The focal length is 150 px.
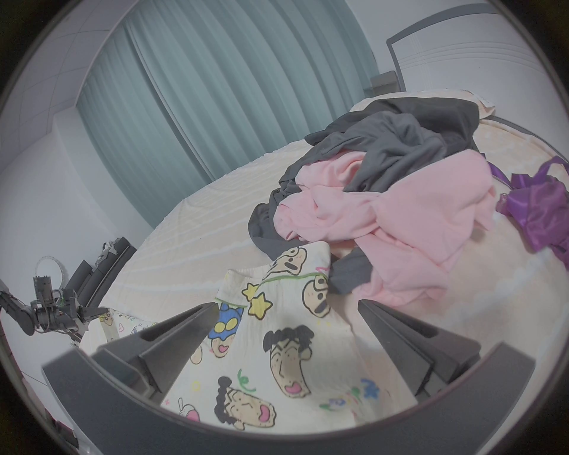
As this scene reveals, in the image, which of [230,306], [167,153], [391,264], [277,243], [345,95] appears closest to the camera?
[391,264]

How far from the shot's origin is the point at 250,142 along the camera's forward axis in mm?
1207

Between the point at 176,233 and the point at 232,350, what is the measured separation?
56.8 cm

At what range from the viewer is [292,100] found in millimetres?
983

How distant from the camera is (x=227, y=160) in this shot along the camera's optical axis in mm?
1311

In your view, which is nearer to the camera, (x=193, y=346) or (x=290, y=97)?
(x=193, y=346)

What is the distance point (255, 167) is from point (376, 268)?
0.74 meters

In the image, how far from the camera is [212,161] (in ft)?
4.32

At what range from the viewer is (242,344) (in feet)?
0.38

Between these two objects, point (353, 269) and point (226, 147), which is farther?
point (226, 147)

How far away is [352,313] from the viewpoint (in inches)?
4.45

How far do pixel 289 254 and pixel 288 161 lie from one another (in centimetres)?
47.3

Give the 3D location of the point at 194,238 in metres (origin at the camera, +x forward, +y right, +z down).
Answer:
(0.397, -0.256, 0.031)

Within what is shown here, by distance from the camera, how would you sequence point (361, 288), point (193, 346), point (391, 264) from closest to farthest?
1. point (193, 346)
2. point (391, 264)
3. point (361, 288)

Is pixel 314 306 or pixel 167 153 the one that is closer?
pixel 314 306

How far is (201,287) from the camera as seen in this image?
221mm

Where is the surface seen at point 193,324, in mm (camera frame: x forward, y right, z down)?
(62, -45, 49)

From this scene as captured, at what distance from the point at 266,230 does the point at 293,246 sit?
0.238 ft

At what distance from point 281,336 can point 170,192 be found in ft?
6.59

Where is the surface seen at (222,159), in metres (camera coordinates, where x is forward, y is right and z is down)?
(1.305, -0.581, -0.630)

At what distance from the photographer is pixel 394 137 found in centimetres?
11.2

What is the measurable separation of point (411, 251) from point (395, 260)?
0.043 ft

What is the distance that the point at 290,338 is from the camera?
0.10 meters
